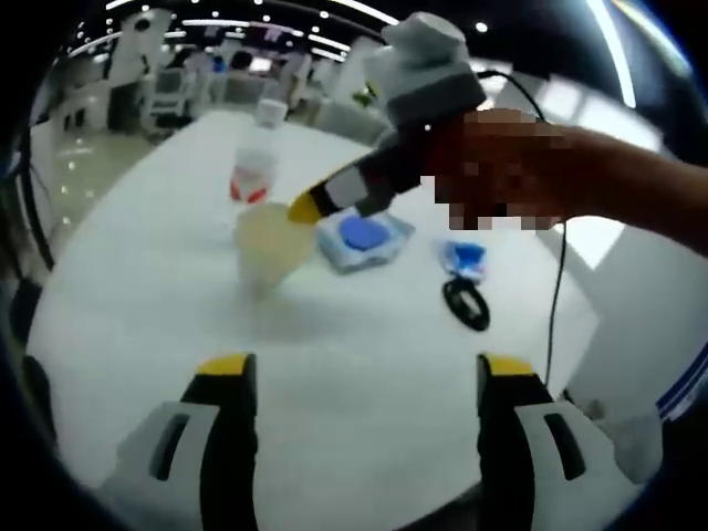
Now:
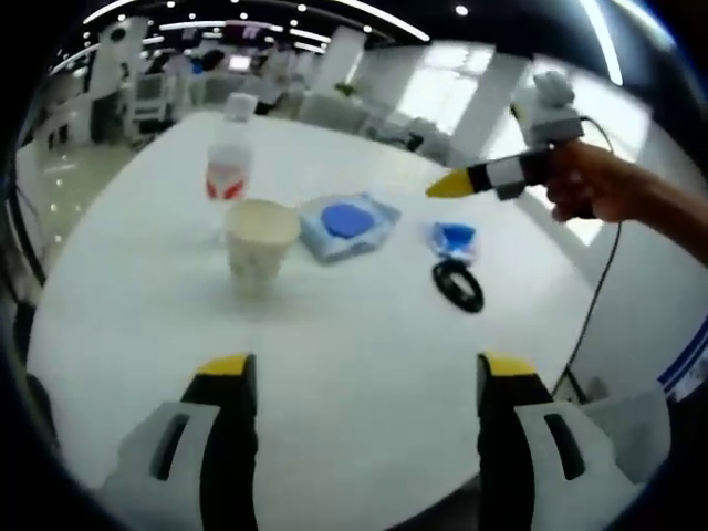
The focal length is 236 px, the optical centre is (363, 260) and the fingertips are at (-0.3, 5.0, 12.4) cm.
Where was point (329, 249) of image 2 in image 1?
[346, 260]
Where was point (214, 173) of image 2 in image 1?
[239, 176]
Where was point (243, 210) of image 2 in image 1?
[258, 215]
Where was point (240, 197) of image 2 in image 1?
[262, 202]
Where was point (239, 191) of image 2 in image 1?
[262, 197]
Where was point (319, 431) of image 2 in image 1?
[322, 434]
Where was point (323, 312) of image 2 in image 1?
[334, 320]
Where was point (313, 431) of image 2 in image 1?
[317, 434]
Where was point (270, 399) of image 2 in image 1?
[275, 400]
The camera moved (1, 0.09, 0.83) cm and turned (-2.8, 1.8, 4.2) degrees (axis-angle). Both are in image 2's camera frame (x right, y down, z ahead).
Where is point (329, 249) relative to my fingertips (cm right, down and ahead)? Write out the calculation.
Same point in image 1: (346, 260)
Lens distortion: small
Corrected for the turn = (346, 260) rotated by (2.8, -1.8, -4.2) degrees = (338, 250)
Shift in x = 338 − 329 = 9 px, too small to triangulate
Depth ≈ 31.0 cm
Right of the camera = (x − centre x) × depth / focal length = (329 − 363) × 31.0 / 236 = -4.5 cm
Down from the camera = (y − centre y) × depth / focal length = (249 − 260) × 31.0 / 236 = -1.4 cm
From the fingertips = (right, down, depth) − fingertips = (-4.5, -1.4, 31.0) − (-0.3, 5.0, 12.4) = (-4.2, -6.4, 18.6) cm
Between the fingers? no
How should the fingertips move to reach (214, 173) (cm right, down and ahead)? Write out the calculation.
Same point in image 1: (239, 176)
Lens distortion: too large to triangulate
Depth ≈ 19.3 cm
Right of the camera ≈ -15.2 cm
Down from the camera ≈ -8.9 cm
From the fingertips = (right, down, depth) − fingertips = (-15.2, -8.9, 19.3) − (-0.3, 5.0, 12.4) = (-14.9, -13.9, 6.9) cm
Between the fingers? no
